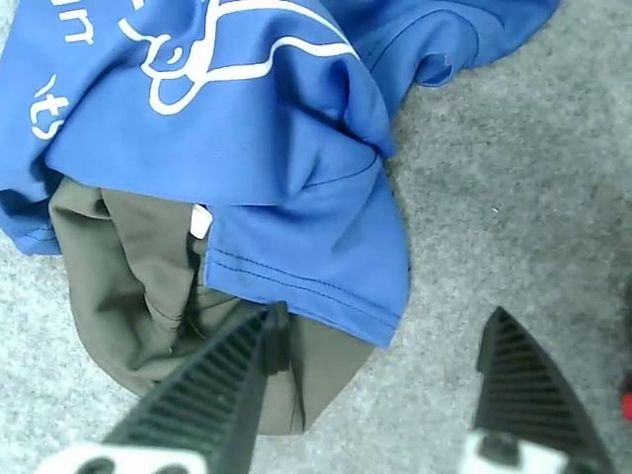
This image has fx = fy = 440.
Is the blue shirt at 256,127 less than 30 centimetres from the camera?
yes
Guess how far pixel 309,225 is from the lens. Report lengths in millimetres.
188 millimetres
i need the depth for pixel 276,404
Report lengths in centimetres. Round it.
22 centimetres
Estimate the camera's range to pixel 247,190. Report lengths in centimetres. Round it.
16 centimetres
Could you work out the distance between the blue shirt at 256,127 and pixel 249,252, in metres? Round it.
0.06 metres
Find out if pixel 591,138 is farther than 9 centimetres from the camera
yes
